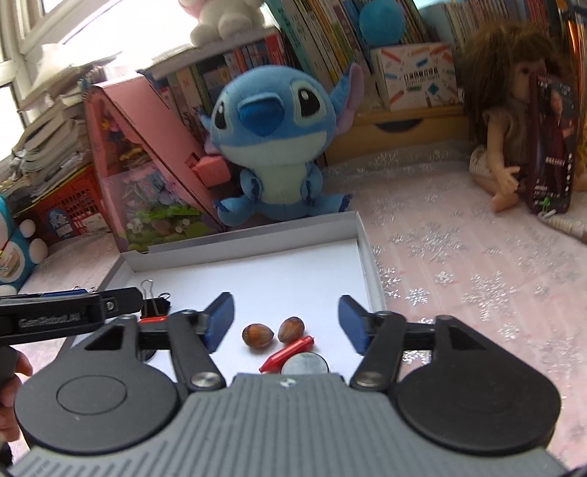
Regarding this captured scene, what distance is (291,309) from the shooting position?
0.23 metres

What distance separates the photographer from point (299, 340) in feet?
0.64

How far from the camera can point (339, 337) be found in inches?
7.89

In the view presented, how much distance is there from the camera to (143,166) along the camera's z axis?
0.32 m

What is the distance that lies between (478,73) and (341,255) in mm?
277

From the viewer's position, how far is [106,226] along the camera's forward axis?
45.6 cm

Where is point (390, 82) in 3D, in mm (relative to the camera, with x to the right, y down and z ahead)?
(135, -216, 332)

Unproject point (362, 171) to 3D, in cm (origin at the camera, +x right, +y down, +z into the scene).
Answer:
(9.6, -9.2, 37.4)

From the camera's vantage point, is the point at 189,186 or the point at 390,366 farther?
the point at 189,186

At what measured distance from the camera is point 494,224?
247mm

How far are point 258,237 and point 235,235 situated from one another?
0.02m

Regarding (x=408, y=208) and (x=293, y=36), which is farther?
(x=293, y=36)

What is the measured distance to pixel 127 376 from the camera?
0.05 metres

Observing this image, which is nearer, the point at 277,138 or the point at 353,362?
the point at 353,362

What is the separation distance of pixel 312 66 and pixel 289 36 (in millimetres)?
62

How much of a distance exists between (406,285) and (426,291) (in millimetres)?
19

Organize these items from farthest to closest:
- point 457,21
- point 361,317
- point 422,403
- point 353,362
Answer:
point 457,21
point 353,362
point 361,317
point 422,403

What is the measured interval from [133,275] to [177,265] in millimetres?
74

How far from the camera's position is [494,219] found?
0.25m

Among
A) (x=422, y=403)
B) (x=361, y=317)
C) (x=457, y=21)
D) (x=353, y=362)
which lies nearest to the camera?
(x=422, y=403)

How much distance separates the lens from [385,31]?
0.30m

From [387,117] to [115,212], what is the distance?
16.15 inches

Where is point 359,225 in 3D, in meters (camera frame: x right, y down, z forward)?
(0.062, -0.012, 0.258)
